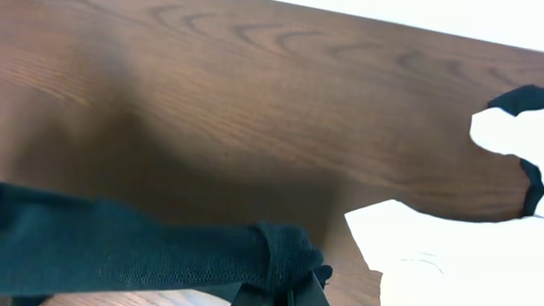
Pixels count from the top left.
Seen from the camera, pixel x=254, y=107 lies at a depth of 22.8 inches.
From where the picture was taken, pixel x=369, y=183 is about 19.9 inches away.
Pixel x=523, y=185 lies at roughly 18.9 inches from the camera.
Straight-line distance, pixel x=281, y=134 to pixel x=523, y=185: 15.5 inches.
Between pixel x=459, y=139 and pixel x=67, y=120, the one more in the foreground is pixel x=459, y=139.
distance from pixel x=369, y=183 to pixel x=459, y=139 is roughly 6.8 inches
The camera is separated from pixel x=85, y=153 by 22.5 inches.
